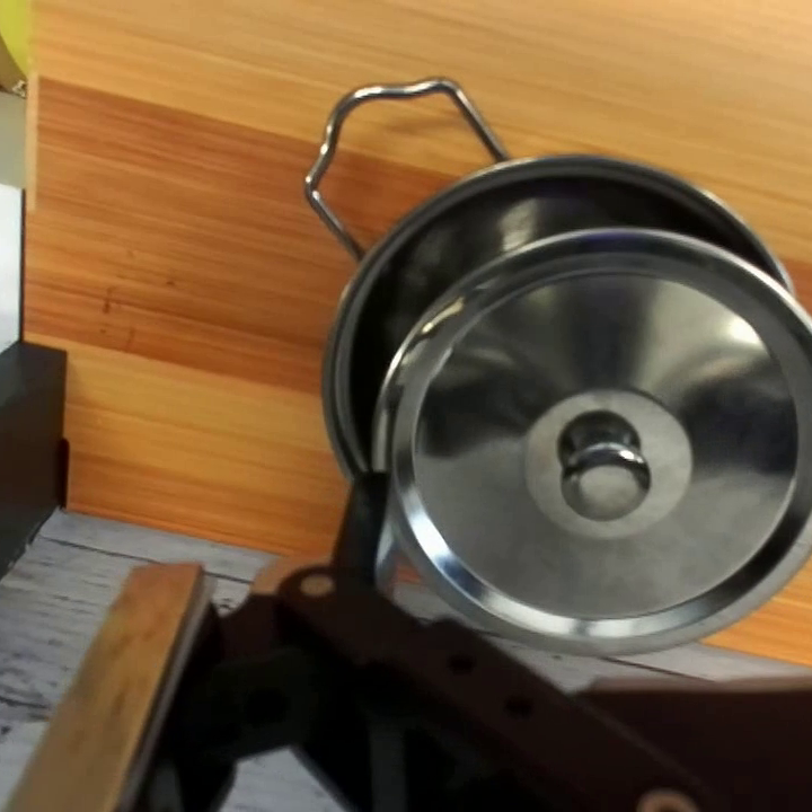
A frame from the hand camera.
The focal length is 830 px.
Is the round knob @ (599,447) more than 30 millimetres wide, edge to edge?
Nope.

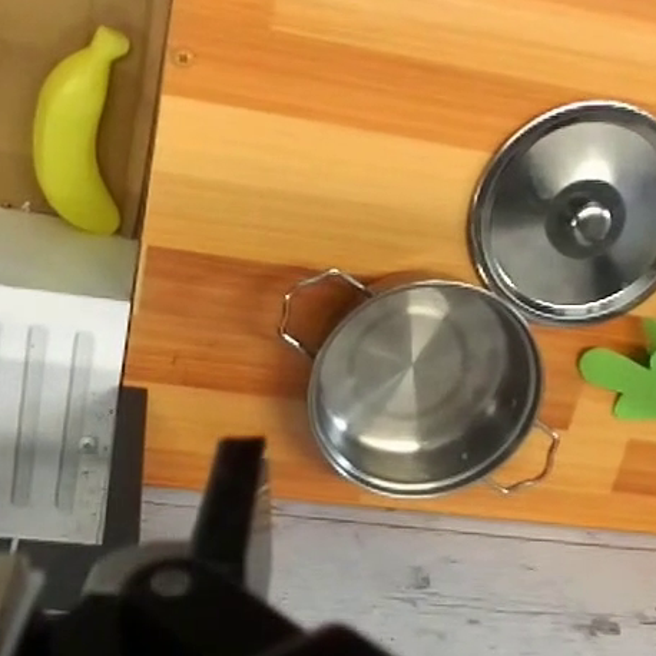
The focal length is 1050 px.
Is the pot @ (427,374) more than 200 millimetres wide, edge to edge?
Nope.

